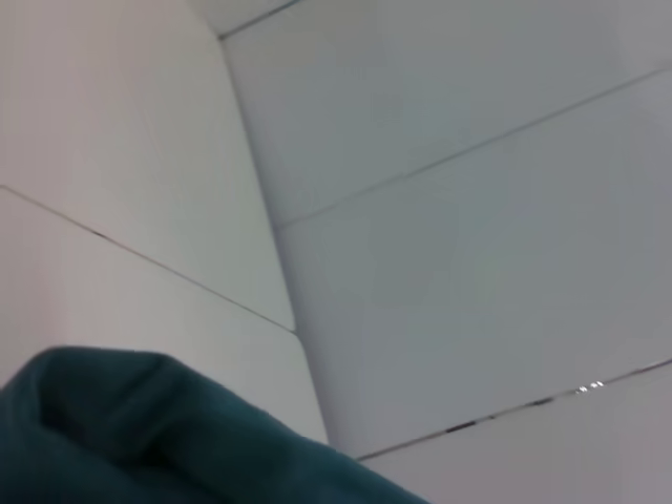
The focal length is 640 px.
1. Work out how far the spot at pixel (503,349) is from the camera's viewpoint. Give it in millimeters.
898 millimeters.
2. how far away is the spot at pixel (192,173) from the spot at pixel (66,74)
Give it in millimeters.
229 millimeters.
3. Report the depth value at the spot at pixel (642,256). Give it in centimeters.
87.1 centimeters.
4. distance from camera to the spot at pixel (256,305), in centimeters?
84.6 centimeters.
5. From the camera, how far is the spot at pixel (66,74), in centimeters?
59.8 centimeters.
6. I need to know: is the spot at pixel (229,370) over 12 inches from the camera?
Yes.
